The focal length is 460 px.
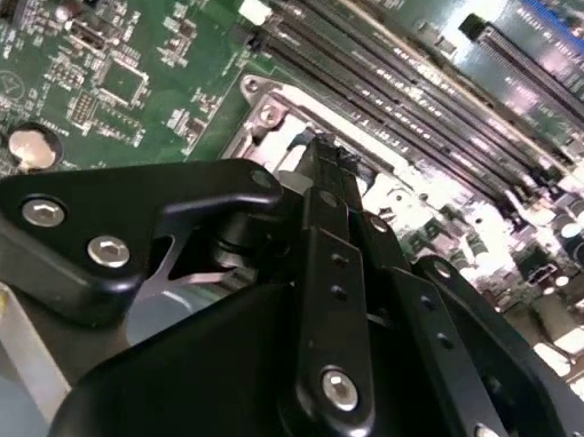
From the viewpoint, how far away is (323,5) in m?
0.16

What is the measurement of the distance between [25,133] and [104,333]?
15.8cm

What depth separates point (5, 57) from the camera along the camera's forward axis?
0.591ft

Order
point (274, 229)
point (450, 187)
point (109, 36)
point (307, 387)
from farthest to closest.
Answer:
point (450, 187), point (109, 36), point (274, 229), point (307, 387)

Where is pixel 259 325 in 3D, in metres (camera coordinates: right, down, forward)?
(-0.006, 0.018, 0.077)

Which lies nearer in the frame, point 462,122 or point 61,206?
point 61,206

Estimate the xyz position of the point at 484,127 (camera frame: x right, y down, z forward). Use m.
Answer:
(0.081, -0.038, 0.189)

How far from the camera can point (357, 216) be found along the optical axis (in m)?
0.12

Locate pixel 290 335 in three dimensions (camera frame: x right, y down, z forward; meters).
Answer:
(0.000, 0.019, 0.073)

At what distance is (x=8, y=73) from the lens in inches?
7.24

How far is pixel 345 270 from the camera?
9.1 centimetres

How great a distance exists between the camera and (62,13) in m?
0.16

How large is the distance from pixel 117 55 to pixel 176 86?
2.6 cm

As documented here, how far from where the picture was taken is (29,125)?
0.639ft

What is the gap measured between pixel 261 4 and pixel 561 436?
0.468ft

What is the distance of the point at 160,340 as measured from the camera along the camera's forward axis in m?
0.07

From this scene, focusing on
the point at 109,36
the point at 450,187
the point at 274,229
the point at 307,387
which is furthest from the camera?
the point at 450,187

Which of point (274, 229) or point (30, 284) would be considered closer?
point (30, 284)

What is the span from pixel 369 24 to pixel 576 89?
90 millimetres

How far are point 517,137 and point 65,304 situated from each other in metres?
0.18

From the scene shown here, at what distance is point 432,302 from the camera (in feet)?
0.31

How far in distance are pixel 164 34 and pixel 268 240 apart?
0.11m

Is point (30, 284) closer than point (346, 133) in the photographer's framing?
Yes
